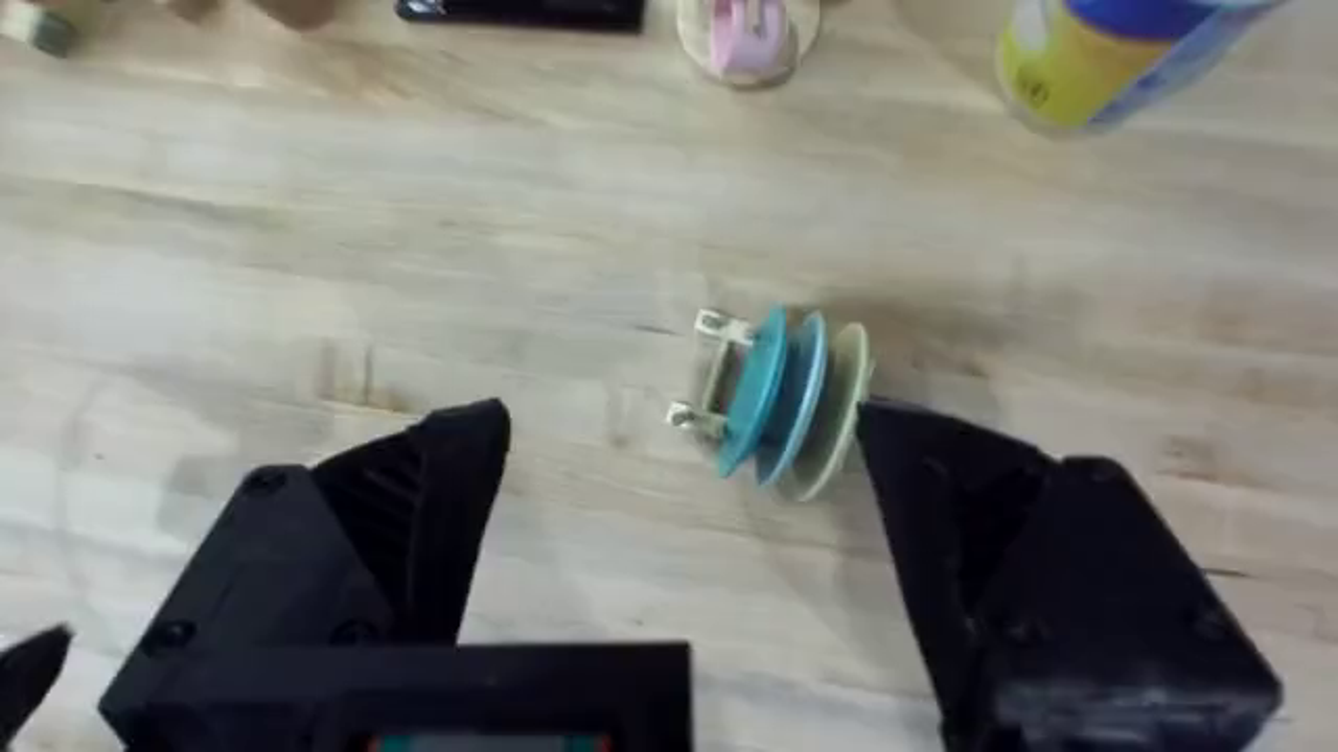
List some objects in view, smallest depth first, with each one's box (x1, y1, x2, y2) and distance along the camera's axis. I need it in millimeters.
yellow and blue can: [997, 0, 1286, 130]; 434 mm
blue disc toy: [757, 311, 828, 487]; 439 mm
blue disc toy: [717, 307, 788, 478]; 456 mm

